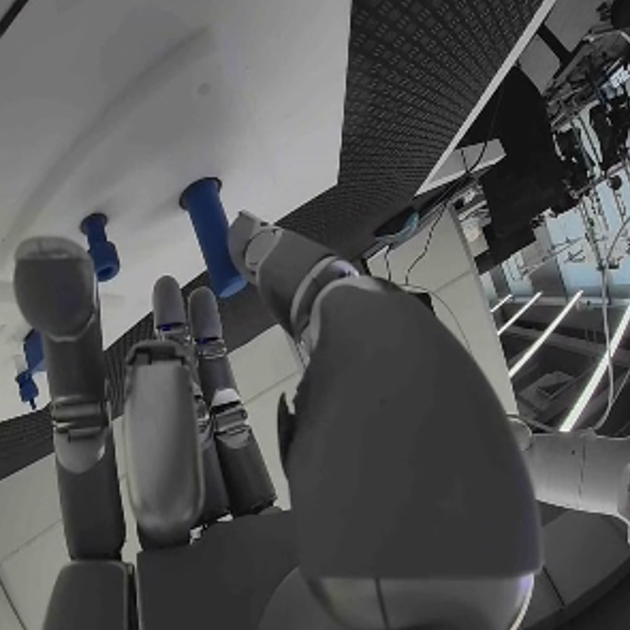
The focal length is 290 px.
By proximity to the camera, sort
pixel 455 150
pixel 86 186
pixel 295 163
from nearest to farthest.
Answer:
pixel 86 186 < pixel 295 163 < pixel 455 150

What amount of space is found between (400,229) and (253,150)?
1.541 ft

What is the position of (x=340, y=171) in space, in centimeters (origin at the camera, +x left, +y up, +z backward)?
(-2.2, 9.5, -23.0)

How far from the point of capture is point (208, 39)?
0.232 feet

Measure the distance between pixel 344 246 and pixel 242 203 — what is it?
0.389 m

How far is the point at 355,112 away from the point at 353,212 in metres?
0.207

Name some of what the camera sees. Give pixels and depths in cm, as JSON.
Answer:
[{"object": "blue peg", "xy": [208, 229], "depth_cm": 11.9}]

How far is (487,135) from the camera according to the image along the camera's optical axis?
54.5 centimetres

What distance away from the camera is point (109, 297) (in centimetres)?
16.0

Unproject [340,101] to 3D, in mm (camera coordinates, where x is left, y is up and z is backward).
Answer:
(-16, 95, -144)

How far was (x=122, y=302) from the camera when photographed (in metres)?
0.180

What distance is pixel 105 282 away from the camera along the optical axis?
5.57 inches

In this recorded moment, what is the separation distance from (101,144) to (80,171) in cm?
1.2

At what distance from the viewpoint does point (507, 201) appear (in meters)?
1.049

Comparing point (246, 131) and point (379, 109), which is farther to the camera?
point (379, 109)

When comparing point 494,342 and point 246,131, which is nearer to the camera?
point 246,131

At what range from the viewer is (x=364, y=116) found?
172mm

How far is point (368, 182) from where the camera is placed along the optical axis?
291 mm
